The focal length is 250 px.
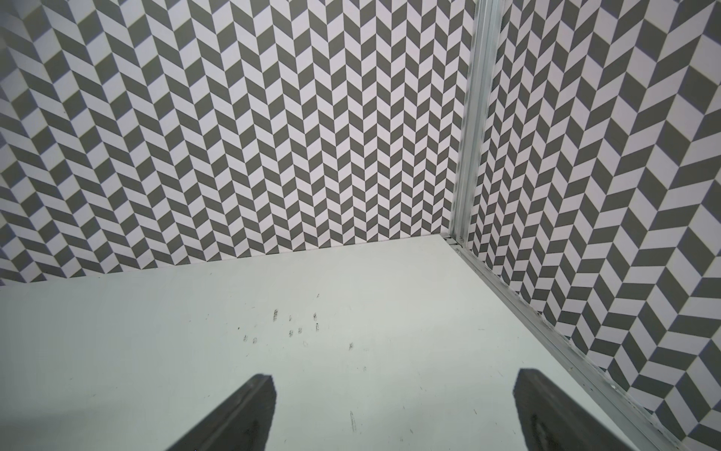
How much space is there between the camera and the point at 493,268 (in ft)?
1.72

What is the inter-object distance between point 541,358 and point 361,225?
0.37 metres

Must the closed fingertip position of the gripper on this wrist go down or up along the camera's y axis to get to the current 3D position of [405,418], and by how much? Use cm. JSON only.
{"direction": "down", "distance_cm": 10.8}

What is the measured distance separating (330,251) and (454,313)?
254 mm

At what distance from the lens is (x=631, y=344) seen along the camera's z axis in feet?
0.96

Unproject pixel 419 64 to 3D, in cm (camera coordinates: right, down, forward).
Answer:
(7.5, -28.5, 44.8)

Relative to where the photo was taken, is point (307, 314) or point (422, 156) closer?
point (307, 314)

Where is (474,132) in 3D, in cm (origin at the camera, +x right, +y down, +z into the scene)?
(19.4, -19.3, 50.6)

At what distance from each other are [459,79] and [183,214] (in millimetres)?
557

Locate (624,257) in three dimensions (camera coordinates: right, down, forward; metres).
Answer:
(0.284, 0.022, 0.289)

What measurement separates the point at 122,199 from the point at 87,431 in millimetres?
337

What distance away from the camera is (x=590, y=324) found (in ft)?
1.10

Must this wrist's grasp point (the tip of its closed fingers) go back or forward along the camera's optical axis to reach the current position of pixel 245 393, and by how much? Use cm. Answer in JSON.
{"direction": "back", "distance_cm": 1.9}

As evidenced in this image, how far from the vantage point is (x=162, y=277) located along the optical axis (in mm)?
415

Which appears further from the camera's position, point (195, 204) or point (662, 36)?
point (195, 204)

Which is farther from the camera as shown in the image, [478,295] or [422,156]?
[422,156]

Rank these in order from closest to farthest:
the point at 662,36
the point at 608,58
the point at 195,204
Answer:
1. the point at 662,36
2. the point at 608,58
3. the point at 195,204

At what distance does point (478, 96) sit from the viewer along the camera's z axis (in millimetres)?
477

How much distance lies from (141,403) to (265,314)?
13.7cm

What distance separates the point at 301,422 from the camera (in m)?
0.23

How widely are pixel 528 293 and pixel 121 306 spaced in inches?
24.94

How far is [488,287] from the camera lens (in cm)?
41.6

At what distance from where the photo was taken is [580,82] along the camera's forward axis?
31.4 cm

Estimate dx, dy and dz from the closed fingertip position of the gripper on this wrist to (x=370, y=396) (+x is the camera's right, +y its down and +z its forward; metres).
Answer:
(-0.008, 0.098, 0.156)

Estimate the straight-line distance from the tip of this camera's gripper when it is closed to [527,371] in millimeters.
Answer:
51

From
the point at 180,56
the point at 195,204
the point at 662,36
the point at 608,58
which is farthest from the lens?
the point at 195,204

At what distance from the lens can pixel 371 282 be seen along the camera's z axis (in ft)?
1.37
